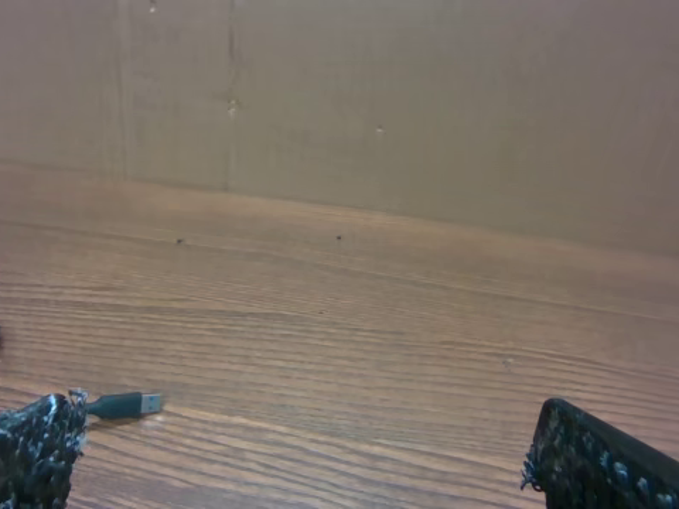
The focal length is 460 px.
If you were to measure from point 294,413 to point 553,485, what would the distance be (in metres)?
0.25

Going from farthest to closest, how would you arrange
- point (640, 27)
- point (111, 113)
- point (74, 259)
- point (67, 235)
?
point (111, 113) → point (640, 27) → point (67, 235) → point (74, 259)

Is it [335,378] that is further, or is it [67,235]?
[67,235]

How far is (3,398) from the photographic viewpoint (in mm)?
294

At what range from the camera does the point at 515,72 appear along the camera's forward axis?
548 mm

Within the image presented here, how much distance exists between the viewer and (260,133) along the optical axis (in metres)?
0.60

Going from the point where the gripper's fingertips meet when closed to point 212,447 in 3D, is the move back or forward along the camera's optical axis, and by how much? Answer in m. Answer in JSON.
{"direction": "forward", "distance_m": 0.191}

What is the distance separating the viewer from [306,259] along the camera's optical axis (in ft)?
1.64

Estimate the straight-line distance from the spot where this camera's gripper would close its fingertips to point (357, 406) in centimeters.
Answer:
24.9

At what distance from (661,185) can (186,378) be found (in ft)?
2.00

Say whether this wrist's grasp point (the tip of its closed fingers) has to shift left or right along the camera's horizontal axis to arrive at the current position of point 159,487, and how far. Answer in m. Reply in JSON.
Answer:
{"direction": "left", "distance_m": 0.099}

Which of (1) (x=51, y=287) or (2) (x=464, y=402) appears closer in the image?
(2) (x=464, y=402)

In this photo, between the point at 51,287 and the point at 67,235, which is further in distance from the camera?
the point at 67,235

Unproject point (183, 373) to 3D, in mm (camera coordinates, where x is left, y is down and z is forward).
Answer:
(116, 89, 334)

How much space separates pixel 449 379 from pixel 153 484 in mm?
225

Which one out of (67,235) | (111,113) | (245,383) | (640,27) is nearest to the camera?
(245,383)

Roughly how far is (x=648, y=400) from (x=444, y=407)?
0.17 m

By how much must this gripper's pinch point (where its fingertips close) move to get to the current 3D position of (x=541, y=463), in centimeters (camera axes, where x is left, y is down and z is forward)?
(-4.6, 0.8, 0.1)

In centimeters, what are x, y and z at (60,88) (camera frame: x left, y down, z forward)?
(37.3, -22.2, 58.8)

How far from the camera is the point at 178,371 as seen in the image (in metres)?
0.34

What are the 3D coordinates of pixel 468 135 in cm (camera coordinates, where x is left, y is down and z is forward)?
(-16.1, -15.0, 58.4)

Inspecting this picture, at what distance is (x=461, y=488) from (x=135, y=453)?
20.2 cm

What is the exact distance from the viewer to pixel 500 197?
2.030 ft

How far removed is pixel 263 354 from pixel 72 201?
0.36m

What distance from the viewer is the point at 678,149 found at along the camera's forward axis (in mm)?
575

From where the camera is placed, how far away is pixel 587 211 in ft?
2.03

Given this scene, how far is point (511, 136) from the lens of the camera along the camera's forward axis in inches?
22.90
